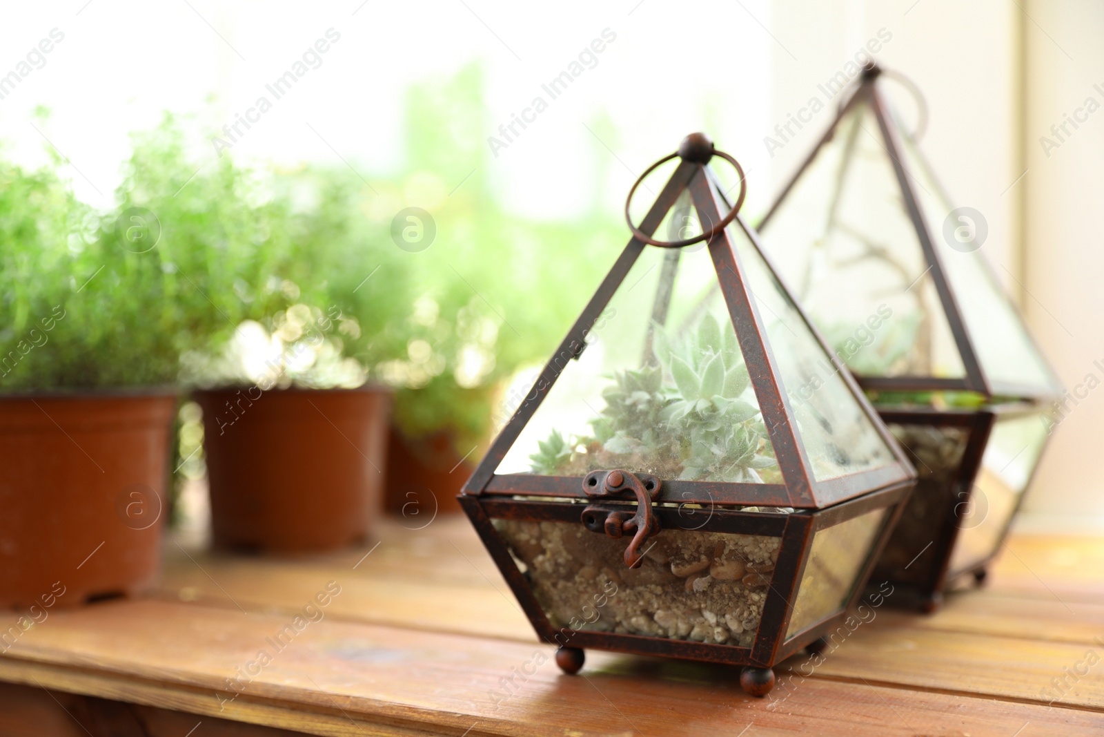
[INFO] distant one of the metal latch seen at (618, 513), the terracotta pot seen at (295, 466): terracotta pot
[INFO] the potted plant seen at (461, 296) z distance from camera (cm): 82.0
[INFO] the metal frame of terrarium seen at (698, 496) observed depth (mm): 381
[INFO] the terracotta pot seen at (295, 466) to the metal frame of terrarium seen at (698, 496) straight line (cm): 35.8
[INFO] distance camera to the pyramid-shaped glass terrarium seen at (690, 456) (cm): 39.0
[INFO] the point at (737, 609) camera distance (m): 0.396
